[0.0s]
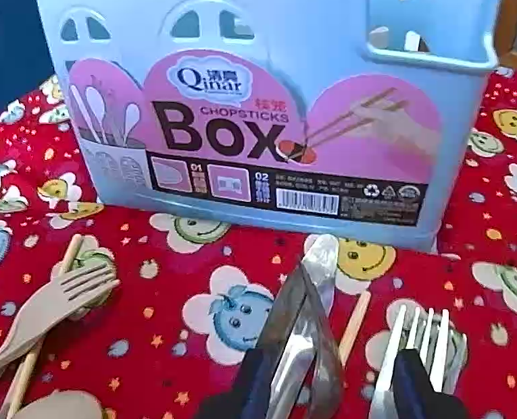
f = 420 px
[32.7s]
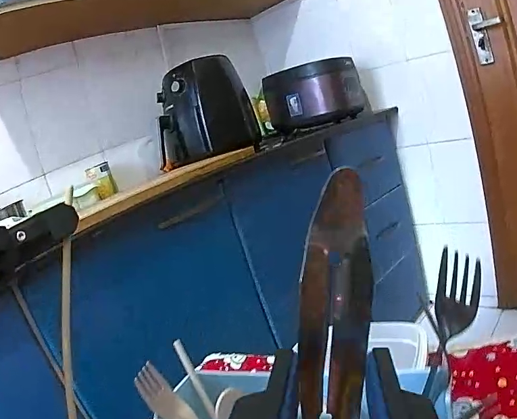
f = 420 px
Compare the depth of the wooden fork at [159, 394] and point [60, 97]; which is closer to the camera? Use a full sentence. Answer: Between point [60, 97] and the wooden fork at [159, 394], the nearer to the camera turns out to be the wooden fork at [159, 394].
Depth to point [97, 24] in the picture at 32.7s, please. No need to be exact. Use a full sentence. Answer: Measured from the camera, point [97, 24] in the picture at 32.7s is 110 cm away.
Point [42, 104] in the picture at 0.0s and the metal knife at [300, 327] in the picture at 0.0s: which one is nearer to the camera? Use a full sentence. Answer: Of point [42, 104] in the picture at 0.0s and the metal knife at [300, 327] in the picture at 0.0s, the camera is closer to the metal knife at [300, 327] in the picture at 0.0s.
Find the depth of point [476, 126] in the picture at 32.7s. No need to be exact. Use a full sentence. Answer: The distance from the camera to point [476, 126] in the picture at 32.7s is 116 cm.
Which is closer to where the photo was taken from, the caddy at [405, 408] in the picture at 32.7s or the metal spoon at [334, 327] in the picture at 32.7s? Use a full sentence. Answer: Of the caddy at [405, 408] in the picture at 32.7s and the metal spoon at [334, 327] in the picture at 32.7s, the camera is closer to the caddy.
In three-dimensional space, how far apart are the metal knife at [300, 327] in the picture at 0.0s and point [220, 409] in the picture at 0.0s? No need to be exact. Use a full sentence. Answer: The 3D distance between the metal knife at [300, 327] in the picture at 0.0s and point [220, 409] in the picture at 0.0s comes to 7 cm.
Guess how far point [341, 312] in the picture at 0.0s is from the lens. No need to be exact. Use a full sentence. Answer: Point [341, 312] in the picture at 0.0s sits 16 cm from the camera.
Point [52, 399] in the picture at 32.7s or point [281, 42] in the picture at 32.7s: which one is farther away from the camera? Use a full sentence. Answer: Comparing how far point [52, 399] in the picture at 32.7s and point [281, 42] in the picture at 32.7s are from the camera, the farther is point [281, 42] in the picture at 32.7s.
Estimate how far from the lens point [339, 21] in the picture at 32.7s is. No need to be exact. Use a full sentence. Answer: Looking through the camera, point [339, 21] in the picture at 32.7s is about 139 cm away.
